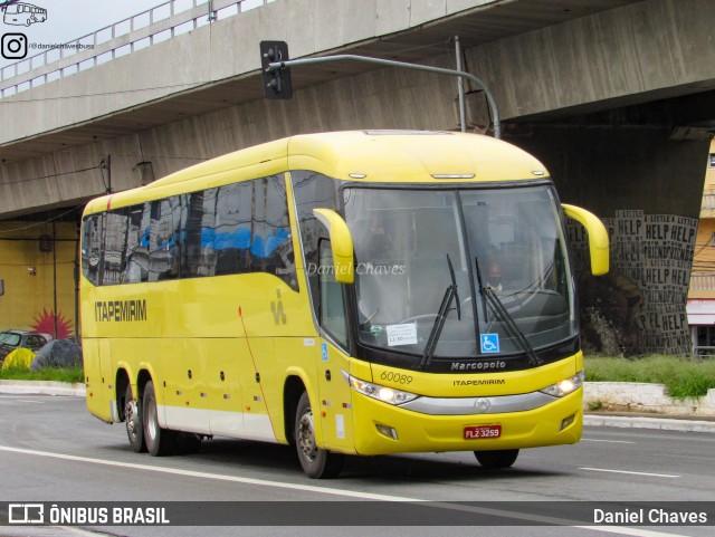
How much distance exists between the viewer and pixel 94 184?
4888 centimetres

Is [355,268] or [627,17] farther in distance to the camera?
[627,17]

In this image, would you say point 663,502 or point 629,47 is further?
point 629,47

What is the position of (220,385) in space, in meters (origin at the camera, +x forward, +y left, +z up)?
(16.67, 1.63, -1.40)

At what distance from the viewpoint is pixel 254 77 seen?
35.3 meters

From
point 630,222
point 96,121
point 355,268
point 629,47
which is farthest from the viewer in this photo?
point 96,121

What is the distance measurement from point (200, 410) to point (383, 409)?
496 cm

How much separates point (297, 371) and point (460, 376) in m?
2.16

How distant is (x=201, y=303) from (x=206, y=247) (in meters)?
0.71

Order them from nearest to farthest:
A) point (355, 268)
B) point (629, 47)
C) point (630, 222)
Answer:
point (355, 268)
point (629, 47)
point (630, 222)

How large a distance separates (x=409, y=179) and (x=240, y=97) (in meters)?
25.7

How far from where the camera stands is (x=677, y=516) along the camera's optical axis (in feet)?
33.6

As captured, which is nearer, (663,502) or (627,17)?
(663,502)

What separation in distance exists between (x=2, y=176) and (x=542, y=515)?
155ft

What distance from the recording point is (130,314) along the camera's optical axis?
19.7 m

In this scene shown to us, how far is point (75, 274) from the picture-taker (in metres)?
68.6

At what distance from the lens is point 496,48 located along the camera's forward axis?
3078 centimetres

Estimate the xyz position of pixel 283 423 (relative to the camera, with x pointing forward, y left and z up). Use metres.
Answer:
(14.79, 0.78, -1.64)

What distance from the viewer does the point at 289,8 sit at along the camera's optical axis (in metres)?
33.0

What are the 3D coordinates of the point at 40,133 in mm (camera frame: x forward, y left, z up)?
(45406, 10265, 4381)

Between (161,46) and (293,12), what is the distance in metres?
6.38

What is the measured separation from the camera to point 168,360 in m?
18.4

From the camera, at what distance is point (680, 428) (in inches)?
868
